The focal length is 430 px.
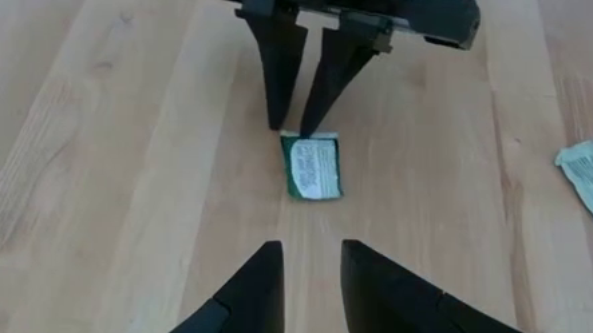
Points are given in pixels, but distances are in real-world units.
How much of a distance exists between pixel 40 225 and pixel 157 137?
0.301 ft

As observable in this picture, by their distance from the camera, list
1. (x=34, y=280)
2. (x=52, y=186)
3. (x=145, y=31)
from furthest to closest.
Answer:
(x=145, y=31), (x=52, y=186), (x=34, y=280)

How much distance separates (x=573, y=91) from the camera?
12.87 inches

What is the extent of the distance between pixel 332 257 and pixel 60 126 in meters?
0.21

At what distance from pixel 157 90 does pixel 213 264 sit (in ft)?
0.46

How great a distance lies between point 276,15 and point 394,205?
0.446ft

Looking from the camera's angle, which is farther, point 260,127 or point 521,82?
point 521,82

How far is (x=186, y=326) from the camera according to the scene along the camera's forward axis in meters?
0.06

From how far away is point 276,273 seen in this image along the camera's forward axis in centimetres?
8.6

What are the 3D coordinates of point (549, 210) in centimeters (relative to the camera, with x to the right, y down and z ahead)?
(15.7, 2.8, 27.8)

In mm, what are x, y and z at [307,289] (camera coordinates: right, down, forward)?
(6, 70, 245)

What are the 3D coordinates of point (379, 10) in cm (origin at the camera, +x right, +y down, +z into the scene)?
(4.4, -8.4, 23.7)

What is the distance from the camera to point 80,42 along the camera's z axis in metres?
0.33

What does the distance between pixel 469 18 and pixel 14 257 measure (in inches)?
11.16

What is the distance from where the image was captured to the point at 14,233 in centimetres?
25.3

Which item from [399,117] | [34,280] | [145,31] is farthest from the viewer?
[145,31]

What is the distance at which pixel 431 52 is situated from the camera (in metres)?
0.34

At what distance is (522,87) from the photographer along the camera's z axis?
0.33m

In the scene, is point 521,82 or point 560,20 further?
point 560,20

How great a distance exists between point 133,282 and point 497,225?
22.0cm

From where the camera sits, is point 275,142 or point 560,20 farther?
point 560,20

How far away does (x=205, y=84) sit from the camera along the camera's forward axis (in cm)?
31.7

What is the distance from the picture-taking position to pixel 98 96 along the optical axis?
1.008ft
